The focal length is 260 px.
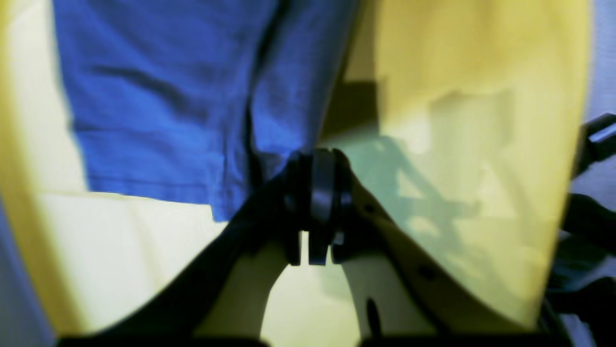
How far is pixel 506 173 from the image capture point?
0.178m

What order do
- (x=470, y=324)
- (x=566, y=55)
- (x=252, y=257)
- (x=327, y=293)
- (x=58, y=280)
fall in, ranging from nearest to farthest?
1. (x=470, y=324)
2. (x=252, y=257)
3. (x=566, y=55)
4. (x=327, y=293)
5. (x=58, y=280)

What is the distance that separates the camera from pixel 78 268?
0.337 m

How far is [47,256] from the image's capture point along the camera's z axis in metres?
0.349

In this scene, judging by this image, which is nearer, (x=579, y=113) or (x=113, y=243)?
(x=579, y=113)

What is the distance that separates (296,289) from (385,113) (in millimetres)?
186

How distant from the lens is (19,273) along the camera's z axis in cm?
37.4

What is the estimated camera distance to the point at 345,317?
257 millimetres

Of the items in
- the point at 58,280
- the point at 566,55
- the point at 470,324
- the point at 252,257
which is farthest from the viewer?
the point at 58,280

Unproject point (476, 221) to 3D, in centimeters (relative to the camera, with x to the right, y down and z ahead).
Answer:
(12.1, 3.4, 19.4)

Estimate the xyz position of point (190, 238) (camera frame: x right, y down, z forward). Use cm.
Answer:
(-12.7, 6.4, 27.0)

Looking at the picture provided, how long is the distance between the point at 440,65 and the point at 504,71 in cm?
3.8

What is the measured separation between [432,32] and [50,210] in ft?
1.461

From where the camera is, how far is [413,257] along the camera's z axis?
65mm

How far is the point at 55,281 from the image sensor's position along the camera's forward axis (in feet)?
1.191

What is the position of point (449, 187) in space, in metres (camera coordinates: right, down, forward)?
(0.100, 0.008, 0.191)

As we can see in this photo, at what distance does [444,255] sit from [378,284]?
16.6 cm

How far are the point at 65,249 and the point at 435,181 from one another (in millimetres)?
442

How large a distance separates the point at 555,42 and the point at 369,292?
181mm

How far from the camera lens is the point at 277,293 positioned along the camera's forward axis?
0.882 feet

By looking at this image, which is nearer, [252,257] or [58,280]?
[252,257]

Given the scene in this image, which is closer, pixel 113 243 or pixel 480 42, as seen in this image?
pixel 480 42

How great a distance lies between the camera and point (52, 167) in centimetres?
29.1
